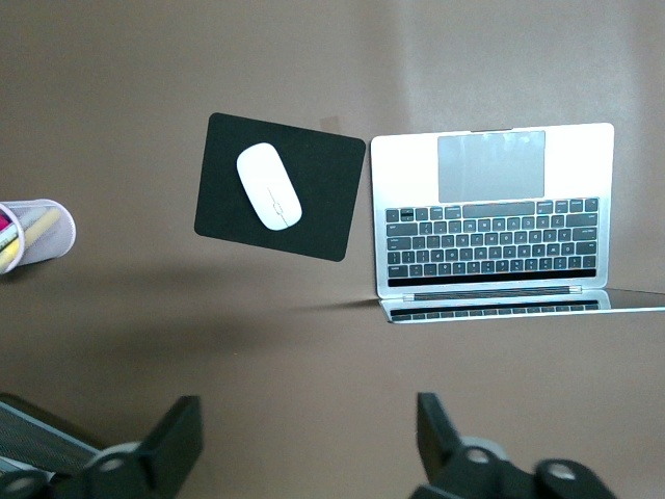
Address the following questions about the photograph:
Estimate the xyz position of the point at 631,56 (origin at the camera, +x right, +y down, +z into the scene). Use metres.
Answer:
(0.360, -0.240, 0.487)

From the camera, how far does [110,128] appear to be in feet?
1.721

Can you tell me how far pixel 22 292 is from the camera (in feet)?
1.848

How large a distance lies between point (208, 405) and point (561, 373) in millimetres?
498

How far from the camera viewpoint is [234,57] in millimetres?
506

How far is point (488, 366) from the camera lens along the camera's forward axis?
552 mm

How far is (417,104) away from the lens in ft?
1.658

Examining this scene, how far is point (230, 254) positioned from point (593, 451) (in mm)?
580

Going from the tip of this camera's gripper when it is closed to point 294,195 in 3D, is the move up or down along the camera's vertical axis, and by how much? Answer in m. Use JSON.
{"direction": "up", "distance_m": 0.136}

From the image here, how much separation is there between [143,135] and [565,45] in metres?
0.543

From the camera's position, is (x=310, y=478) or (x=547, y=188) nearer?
(x=547, y=188)

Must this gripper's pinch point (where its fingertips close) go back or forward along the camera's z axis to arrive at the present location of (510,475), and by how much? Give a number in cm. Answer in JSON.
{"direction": "back", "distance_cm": 6.0}

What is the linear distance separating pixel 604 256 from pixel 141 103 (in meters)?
0.633

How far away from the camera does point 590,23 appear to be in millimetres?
483

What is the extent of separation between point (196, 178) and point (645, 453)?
727 mm

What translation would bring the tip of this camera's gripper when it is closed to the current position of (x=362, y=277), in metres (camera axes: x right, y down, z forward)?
(0.046, -0.031, 0.377)

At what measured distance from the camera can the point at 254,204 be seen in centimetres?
51.0

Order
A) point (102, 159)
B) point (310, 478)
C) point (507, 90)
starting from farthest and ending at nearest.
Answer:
point (310, 478)
point (102, 159)
point (507, 90)

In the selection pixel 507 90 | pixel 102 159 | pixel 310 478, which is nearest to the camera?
pixel 507 90

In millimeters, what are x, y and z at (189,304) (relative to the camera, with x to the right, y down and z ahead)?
(-202, 69, 556)

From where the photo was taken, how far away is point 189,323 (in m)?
0.560

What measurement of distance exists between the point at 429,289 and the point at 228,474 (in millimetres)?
403

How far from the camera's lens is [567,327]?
540mm

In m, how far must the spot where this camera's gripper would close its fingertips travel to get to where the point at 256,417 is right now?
0.459

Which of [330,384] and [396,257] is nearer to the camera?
[396,257]

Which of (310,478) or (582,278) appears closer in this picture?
(582,278)

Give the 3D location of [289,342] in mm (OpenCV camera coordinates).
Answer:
(-64, 123, 559)
